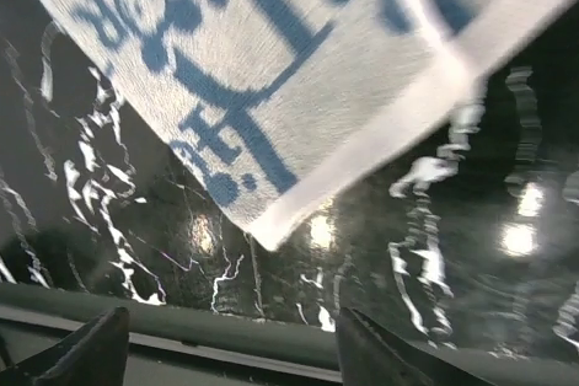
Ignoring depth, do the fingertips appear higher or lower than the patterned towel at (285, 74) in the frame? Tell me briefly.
In the frame, the fingertips appear lower than the patterned towel at (285, 74).
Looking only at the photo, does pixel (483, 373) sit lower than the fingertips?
Yes.
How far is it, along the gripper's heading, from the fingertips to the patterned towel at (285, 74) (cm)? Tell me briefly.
About 7.8 cm.
